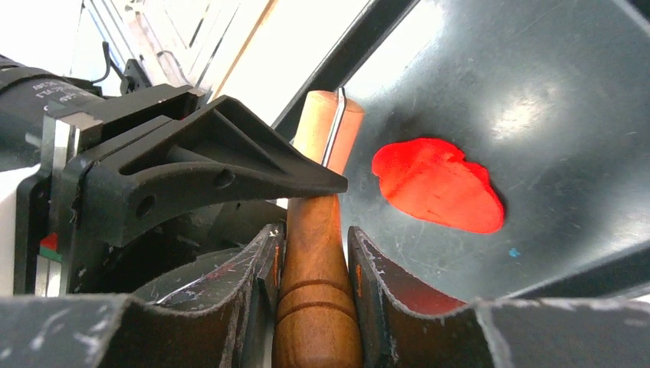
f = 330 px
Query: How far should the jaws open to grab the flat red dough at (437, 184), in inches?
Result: The flat red dough at (437, 184): about 2.3 inches.
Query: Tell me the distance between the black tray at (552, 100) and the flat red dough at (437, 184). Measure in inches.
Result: It's about 3.4 inches.
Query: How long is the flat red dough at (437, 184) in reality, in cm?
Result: I'd put the flat red dough at (437, 184) at 9.8 centimeters.
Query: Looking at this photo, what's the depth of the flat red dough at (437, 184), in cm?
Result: Its depth is about 24.1 centimeters.
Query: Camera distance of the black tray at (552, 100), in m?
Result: Roughly 0.198 meters from the viewpoint.
